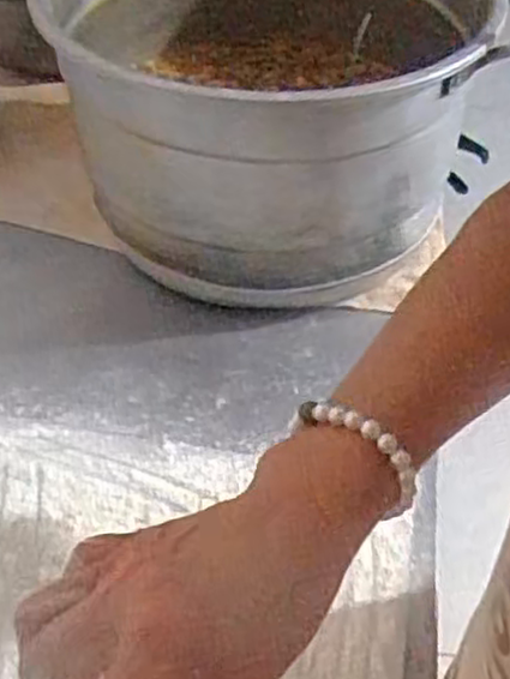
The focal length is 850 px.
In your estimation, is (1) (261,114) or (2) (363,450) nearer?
(2) (363,450)

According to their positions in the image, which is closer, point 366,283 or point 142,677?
point 142,677

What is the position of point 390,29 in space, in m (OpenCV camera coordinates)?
(0.128, -0.292, 0.782)

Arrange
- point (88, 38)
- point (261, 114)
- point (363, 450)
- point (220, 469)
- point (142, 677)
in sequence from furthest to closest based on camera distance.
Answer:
point (88, 38)
point (220, 469)
point (261, 114)
point (363, 450)
point (142, 677)

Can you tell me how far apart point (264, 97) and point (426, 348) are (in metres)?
0.235

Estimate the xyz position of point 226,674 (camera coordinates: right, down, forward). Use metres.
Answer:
(-0.009, 0.113, 0.292)

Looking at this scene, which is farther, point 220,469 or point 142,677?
point 220,469

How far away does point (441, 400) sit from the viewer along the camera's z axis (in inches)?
13.87

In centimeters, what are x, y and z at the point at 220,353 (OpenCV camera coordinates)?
(-2.7, 1.0, 66.9)

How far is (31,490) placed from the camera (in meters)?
0.580

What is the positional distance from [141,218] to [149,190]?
0.041 m

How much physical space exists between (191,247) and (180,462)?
0.534ft

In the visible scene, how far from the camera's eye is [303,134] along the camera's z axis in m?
0.552

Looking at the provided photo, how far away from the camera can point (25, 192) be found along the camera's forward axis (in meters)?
0.810

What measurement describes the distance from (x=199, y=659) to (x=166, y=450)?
12.55 inches

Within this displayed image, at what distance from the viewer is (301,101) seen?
20.58 inches

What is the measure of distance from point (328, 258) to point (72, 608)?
1.299 feet

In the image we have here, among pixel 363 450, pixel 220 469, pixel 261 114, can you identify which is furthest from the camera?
pixel 220 469

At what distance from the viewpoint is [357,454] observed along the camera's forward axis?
32.4 cm

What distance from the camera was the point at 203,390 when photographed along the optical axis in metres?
0.646

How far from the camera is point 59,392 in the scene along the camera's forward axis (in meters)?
0.646

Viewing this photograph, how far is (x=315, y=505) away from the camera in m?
0.313

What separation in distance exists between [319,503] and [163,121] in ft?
1.067
